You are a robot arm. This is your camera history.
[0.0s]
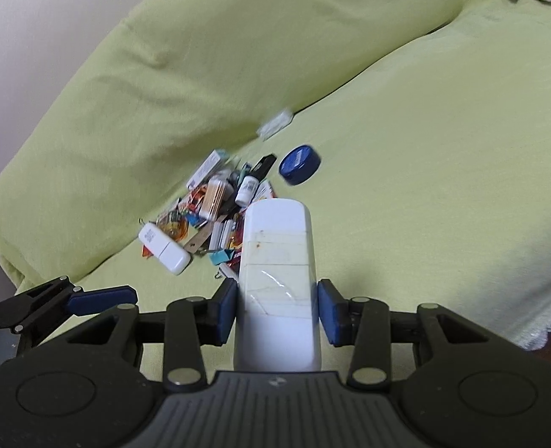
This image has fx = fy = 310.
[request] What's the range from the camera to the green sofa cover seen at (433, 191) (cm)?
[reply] 31.8 centimeters
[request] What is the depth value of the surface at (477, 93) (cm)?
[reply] 36.6 centimeters
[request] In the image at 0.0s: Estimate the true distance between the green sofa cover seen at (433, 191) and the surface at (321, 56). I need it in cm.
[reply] 48.1 centimeters
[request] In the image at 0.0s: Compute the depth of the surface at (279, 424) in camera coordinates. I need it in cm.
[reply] 4.5 centimeters
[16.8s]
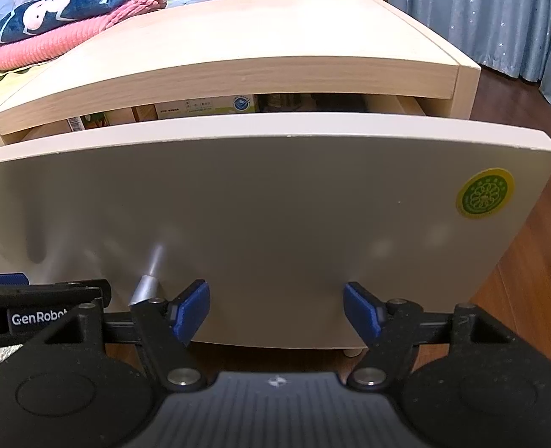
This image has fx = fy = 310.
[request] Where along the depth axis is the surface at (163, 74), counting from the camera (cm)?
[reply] 17.3 centimeters
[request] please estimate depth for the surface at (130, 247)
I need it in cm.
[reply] 12.7 centimeters
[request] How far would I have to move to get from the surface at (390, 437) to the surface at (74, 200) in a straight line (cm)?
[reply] 12.8 centimeters
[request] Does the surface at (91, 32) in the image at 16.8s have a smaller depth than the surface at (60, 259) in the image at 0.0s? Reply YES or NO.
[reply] YES
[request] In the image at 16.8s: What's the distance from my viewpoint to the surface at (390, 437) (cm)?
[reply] 3.9 centimeters
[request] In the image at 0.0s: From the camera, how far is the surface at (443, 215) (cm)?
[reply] 29.4 centimeters
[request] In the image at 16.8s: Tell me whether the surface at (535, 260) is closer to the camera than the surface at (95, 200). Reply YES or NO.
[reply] NO
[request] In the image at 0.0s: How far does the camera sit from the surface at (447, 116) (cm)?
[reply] 37.7 centimeters
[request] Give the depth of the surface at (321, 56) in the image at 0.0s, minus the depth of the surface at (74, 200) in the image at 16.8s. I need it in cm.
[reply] 53.4 centimeters
